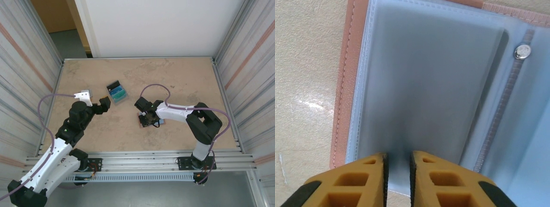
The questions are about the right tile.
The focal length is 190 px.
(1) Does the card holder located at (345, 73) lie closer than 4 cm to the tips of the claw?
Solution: Nope
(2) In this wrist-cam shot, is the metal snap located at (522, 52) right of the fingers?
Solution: Yep
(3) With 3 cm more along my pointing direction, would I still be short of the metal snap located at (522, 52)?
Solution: Nope
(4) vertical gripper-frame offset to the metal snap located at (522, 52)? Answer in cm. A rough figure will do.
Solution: 5 cm up
